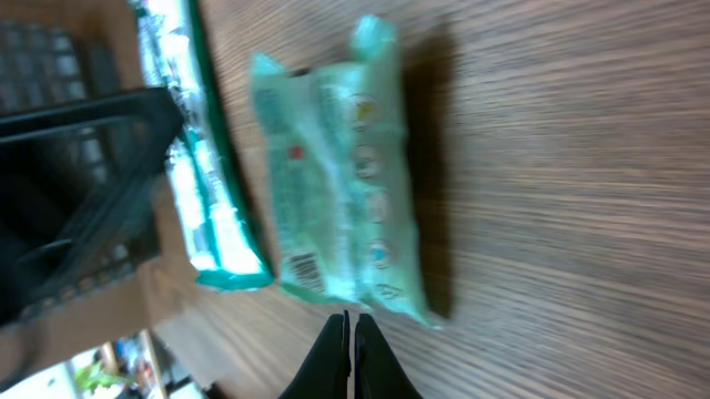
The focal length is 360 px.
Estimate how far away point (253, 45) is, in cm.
21.7
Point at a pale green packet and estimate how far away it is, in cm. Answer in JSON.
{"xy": [328, 109], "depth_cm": 13.2}
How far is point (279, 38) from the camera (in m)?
0.20
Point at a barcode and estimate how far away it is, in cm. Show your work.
Pixel: (302, 264)
Edge pixels: (299, 255), (308, 288)
Size in pixels = √((308 − 299)² + (288 − 255)²) = 34 px
Physical size ≈ 1.6 cm
Distance from the camera = focal length × physical size ÷ size in pixels = 360 × 1.6 ÷ 34 = 16.9 cm
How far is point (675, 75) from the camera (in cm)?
8.5
